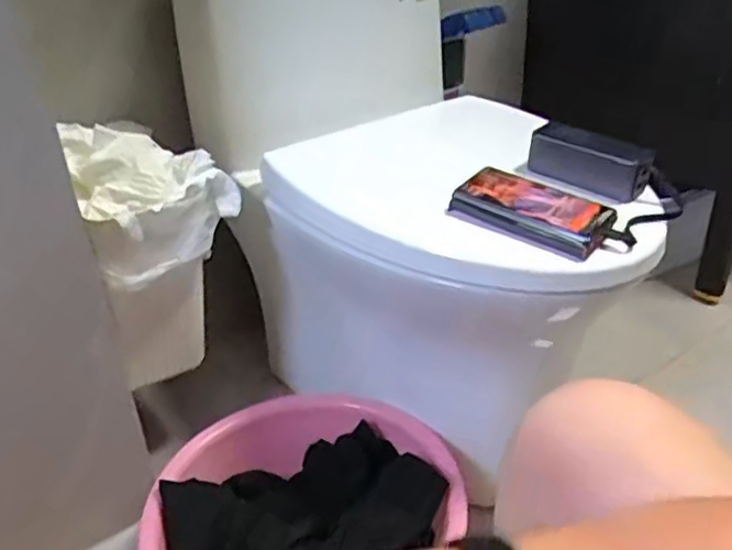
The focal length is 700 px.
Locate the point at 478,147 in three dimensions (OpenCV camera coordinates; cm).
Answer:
(16.9, -19.1, 105.6)

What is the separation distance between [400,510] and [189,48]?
0.677 meters

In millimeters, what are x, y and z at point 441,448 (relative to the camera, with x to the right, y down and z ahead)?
(93, 215, 873)

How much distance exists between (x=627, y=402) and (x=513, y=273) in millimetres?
280

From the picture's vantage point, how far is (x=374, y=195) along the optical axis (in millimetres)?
1101

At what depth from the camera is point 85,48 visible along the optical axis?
3.294ft

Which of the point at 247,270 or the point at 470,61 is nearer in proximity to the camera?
the point at 247,270

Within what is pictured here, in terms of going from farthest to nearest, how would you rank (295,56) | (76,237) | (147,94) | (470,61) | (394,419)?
1. (470,61)
2. (295,56)
3. (147,94)
4. (394,419)
5. (76,237)

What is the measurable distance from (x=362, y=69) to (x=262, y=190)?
35.0cm

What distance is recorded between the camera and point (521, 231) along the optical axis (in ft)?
2.347

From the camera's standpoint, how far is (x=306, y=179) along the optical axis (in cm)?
108.6

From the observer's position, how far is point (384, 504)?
781 mm

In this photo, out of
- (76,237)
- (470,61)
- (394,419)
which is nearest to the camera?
(76,237)

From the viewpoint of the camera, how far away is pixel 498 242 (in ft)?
2.406

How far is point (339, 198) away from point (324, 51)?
0.795 ft

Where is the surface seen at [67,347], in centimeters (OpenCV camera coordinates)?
(-35.5, 8.6, 83.6)

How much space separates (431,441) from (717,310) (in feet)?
2.392

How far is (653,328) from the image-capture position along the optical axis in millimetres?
1309

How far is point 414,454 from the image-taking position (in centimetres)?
87.7

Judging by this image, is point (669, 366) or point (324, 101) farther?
point (669, 366)

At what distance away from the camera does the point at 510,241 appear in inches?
28.35

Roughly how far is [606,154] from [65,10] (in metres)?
0.755
